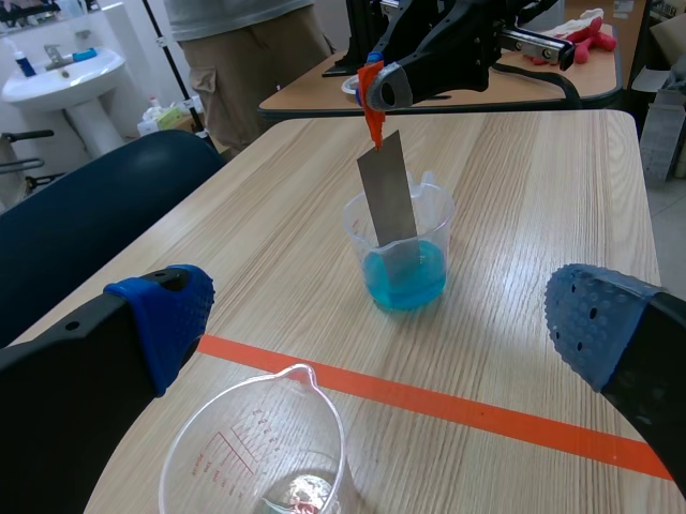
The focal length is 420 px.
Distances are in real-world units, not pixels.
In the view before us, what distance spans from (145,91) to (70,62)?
37.1 cm

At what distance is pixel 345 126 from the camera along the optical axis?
743 mm

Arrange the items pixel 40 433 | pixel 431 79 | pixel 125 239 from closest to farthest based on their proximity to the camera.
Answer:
pixel 40 433
pixel 431 79
pixel 125 239

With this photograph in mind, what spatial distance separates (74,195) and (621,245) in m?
0.69

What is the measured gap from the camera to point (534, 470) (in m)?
0.26

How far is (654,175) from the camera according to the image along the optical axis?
164.5 cm

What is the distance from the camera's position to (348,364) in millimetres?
345

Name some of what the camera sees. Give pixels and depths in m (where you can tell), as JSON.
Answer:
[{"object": "grey metal strip", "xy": [389, 203], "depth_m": 0.340}, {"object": "almost empty clear measuring cup", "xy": [262, 467]}, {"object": "white sink", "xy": [59, 81], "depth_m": 1.964}]

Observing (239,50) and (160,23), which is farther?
(160,23)

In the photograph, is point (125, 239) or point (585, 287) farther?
point (125, 239)

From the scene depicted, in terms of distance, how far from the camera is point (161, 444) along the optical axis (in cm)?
32.1

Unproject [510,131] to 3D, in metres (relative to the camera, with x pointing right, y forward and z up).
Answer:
(0.240, 0.610, 0.196)

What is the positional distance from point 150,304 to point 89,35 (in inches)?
103.04

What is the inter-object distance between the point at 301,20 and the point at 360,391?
3.646 ft

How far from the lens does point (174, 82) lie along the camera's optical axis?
2.14 meters

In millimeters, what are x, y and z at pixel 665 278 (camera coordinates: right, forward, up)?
(995, 1298, -42)

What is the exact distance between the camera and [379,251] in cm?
33.3

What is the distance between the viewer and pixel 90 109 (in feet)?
6.83
